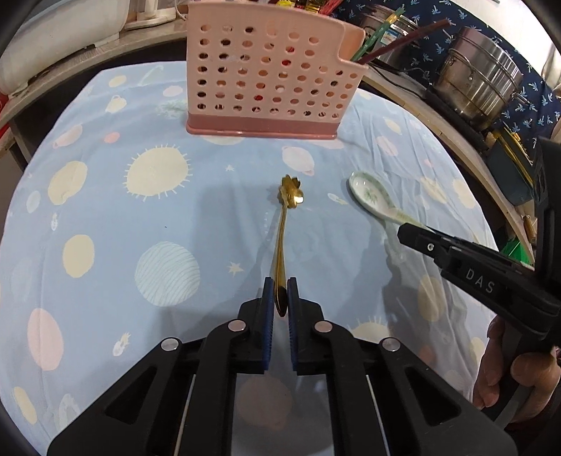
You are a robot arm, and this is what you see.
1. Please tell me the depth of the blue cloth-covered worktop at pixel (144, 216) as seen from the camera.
14.9 cm from the camera.
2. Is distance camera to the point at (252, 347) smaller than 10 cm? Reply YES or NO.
YES.
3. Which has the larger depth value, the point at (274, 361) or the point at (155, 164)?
The point at (155, 164) is farther.
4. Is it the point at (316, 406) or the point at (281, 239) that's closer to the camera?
The point at (316, 406), by the look of it.
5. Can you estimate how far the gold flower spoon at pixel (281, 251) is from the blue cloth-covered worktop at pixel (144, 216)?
Best guess: 11.1 cm.
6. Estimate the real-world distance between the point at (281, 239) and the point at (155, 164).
Best guess: 13.7 cm.
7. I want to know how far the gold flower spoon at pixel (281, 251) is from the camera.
It's about 16.0 cm away.
